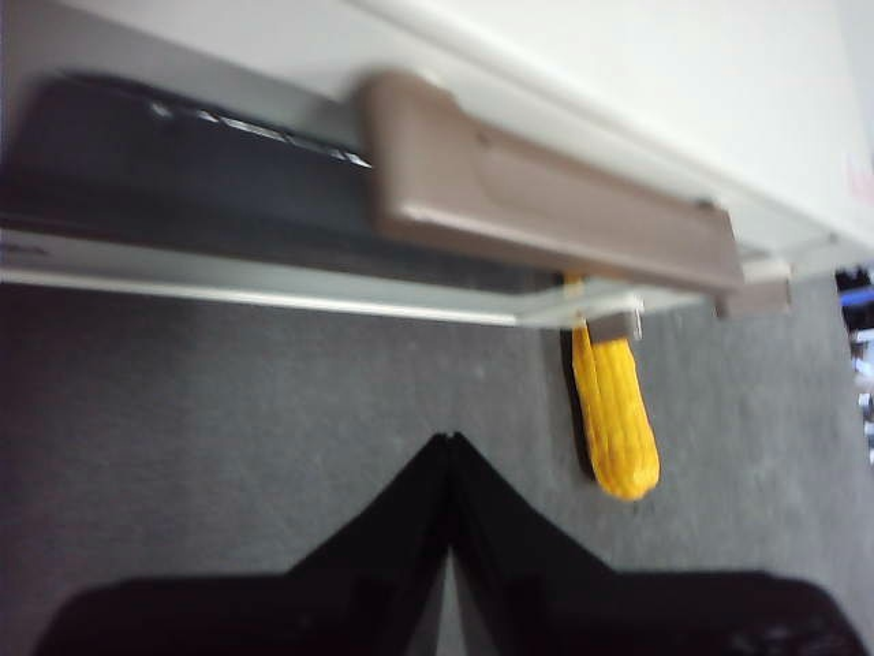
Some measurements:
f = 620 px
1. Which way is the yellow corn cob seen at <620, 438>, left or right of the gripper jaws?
right
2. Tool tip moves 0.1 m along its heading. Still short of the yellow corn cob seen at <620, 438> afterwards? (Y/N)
Y
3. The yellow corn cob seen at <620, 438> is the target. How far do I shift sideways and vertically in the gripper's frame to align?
0.112 m right, 0.138 m down
